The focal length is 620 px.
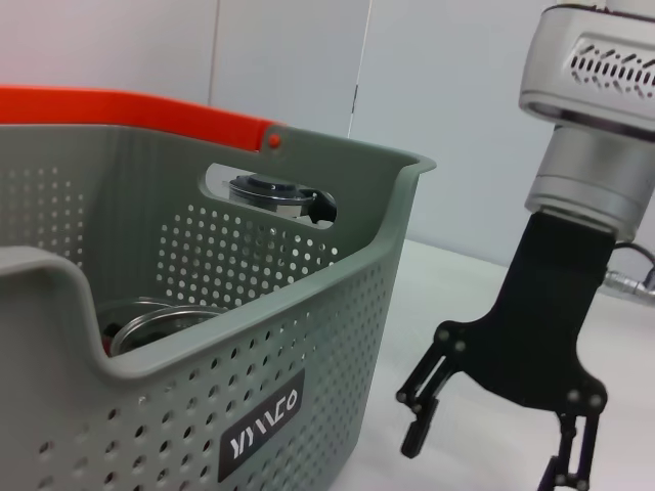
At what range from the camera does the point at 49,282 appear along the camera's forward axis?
129 mm

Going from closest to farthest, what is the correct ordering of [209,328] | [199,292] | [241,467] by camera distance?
1. [209,328]
2. [241,467]
3. [199,292]

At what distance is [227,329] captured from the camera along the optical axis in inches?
7.40

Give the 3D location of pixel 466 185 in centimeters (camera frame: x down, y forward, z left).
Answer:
(-9.2, 89.4, -20.8)

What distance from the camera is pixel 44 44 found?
17.36 inches

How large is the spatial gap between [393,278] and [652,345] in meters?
0.448

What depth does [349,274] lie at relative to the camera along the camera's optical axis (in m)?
0.258

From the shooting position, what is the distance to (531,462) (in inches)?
16.60

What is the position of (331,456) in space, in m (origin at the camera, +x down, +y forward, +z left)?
(0.109, 0.330, -0.005)

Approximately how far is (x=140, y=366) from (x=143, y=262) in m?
0.329

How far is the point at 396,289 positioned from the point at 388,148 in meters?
0.344

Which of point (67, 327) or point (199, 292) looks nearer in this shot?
point (67, 327)

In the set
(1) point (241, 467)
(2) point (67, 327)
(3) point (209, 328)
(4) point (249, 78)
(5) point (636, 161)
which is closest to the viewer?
(2) point (67, 327)

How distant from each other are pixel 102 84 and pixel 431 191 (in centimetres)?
54.2

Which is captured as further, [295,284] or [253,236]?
[253,236]

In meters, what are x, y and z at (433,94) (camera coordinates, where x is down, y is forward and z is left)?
(-0.222, 0.891, -0.160)

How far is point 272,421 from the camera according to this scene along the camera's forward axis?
245mm

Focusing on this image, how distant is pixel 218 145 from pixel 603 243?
263 mm

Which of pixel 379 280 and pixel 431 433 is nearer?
pixel 379 280

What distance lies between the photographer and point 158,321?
0.338m

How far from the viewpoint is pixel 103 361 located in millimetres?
148

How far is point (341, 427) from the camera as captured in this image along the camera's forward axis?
336mm

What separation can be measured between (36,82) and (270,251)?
20.4cm
